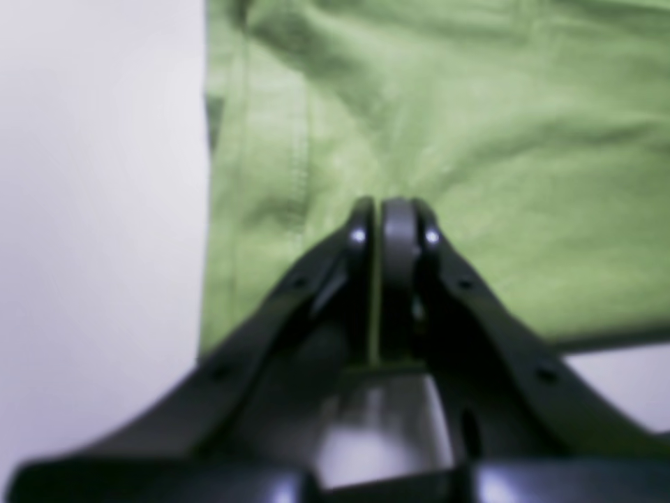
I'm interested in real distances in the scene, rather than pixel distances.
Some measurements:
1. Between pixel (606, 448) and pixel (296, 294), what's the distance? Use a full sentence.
Measured point to point, pixel (606, 448) and pixel (296, 294) are 6.0 cm apart.
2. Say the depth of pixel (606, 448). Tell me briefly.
The distance from the camera to pixel (606, 448) is 4.5 cm.
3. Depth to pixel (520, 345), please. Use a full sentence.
From the viewpoint of this photo, pixel (520, 345) is 6.5 cm away.
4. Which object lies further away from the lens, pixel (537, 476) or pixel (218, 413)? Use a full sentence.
Comparing pixel (537, 476) with pixel (218, 413), the object at greater depth is pixel (218, 413).
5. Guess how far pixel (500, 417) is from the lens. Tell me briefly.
In camera coordinates, pixel (500, 417) has a depth of 6.1 cm.
